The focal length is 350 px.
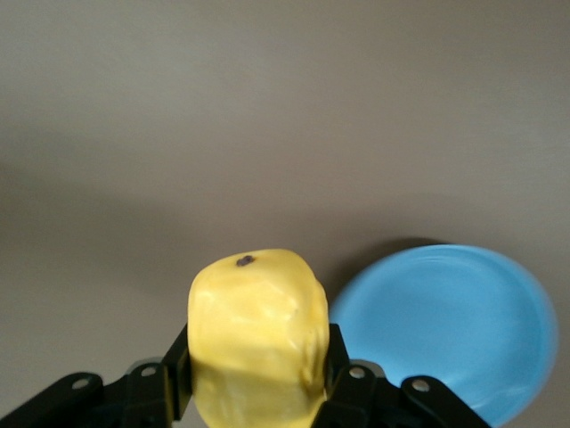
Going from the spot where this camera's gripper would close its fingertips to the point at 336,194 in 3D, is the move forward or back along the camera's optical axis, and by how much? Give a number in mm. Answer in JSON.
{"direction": "forward", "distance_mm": 143}

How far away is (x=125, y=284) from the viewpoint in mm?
332

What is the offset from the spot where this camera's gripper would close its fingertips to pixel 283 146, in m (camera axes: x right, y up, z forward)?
(0.008, 0.120, 0.137)

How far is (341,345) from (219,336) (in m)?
0.048

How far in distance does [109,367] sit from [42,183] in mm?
194

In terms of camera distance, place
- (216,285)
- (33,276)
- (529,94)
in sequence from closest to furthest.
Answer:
(216,285), (529,94), (33,276)

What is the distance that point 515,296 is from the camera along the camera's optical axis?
0.306 metres

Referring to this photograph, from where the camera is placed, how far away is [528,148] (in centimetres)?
29.3

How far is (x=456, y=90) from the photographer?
0.940 ft

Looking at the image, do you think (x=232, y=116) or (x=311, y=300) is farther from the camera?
(x=232, y=116)

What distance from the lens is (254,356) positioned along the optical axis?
0.121m

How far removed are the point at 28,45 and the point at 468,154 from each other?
39.0cm

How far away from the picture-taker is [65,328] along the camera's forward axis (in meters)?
0.343

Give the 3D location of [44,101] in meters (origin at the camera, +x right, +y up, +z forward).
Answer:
(-0.216, 0.101, 0.303)

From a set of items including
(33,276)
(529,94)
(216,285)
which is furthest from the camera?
(33,276)

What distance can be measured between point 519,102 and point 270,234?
24.1cm

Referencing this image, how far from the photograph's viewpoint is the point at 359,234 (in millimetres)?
312

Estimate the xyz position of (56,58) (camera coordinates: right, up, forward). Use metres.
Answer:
(-0.200, 0.136, 0.296)

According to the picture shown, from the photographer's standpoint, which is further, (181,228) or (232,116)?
(181,228)

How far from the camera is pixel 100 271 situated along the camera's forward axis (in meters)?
0.330

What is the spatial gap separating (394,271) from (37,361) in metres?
0.369

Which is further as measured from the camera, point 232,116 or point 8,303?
point 8,303

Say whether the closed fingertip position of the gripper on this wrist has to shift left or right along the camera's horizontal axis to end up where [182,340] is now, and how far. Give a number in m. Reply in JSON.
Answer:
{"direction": "left", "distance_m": 0.031}

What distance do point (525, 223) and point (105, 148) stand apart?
382 mm

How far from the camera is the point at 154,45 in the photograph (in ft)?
0.953

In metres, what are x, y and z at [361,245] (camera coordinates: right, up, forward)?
(0.067, -0.028, 0.314)

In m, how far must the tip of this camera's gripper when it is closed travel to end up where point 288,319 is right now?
0.049
